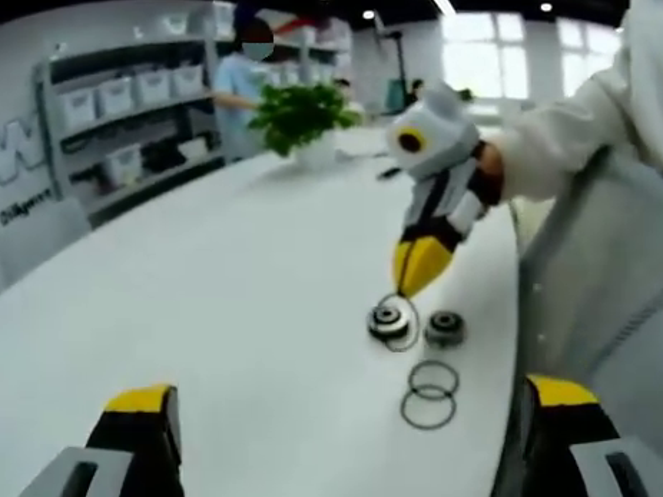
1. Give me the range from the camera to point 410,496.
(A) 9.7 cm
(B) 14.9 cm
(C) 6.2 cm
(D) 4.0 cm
(B)
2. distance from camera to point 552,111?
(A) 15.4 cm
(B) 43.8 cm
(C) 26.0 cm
(C)
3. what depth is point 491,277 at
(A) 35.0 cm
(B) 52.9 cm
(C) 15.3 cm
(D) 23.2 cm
(A)
